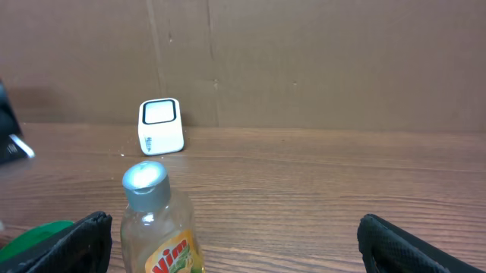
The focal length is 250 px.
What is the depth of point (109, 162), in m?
0.506
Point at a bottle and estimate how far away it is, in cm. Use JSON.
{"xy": [161, 250], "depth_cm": 17.9}
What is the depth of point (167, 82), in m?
0.630
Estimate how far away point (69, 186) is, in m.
0.438
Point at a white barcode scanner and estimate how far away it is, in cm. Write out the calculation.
Pixel: (161, 137)
Endpoints: (138, 129), (180, 124)
Size in the image = √((180 - 138)² + (129 - 124)²) = 42 px
Actual size ≈ 8.6 cm
Depth = focal length × actual size / size in the image = 250 × 8.6 / 42 = 51.2 cm
